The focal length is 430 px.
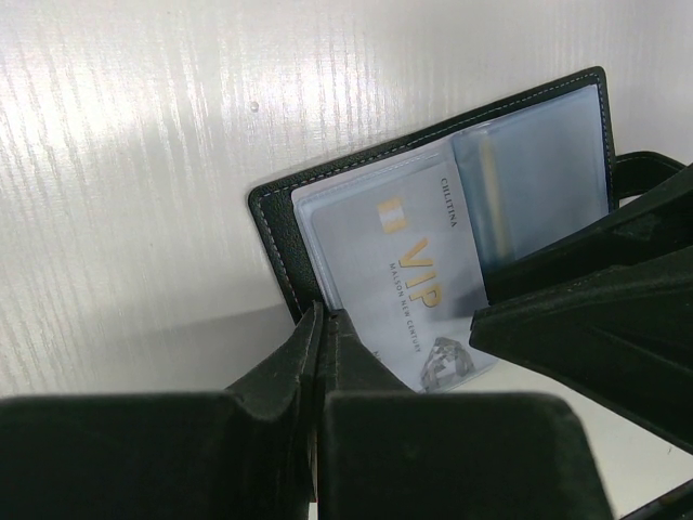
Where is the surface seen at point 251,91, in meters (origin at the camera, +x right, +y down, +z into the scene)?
(-0.030, -0.053, 0.130)

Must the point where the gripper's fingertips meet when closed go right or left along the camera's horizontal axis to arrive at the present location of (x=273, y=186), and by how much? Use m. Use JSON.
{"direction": "left", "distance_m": 0.018}

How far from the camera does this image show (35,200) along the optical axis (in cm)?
11.5

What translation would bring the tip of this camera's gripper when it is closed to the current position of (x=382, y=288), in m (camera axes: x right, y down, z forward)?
(0.019, -0.010, 0.007)

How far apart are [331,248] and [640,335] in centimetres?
9.7

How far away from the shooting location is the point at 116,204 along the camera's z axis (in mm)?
122

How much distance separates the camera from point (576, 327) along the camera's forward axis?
4.98 inches

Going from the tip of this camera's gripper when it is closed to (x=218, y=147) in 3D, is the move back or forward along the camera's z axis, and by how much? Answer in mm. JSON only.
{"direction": "back", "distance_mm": 20}

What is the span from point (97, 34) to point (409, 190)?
10.3cm

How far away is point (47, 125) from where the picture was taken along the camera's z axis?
0.368 feet

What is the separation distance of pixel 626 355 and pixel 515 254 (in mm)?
57

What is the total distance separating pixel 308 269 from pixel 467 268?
0.062m

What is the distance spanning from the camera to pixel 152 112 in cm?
12.1

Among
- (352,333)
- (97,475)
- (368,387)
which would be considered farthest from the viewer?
(352,333)

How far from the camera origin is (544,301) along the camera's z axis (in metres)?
0.130

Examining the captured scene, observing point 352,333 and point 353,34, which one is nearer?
point 352,333

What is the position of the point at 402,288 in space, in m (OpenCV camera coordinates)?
(0.020, 0.009, 0.158)

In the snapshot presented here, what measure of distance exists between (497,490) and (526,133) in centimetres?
15.7

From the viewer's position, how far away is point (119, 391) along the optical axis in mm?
134

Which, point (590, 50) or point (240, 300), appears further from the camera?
point (590, 50)

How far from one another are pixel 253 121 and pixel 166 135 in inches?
1.03

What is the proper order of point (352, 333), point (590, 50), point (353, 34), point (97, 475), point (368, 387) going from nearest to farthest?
point (97, 475)
point (368, 387)
point (352, 333)
point (353, 34)
point (590, 50)

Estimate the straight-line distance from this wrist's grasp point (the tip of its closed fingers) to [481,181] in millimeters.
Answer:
74

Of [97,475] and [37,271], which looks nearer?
[97,475]

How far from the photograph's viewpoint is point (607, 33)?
0.177 meters

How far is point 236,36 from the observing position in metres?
0.125

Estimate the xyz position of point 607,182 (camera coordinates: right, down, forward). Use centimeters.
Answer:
(11.6, -3.7, 18.8)
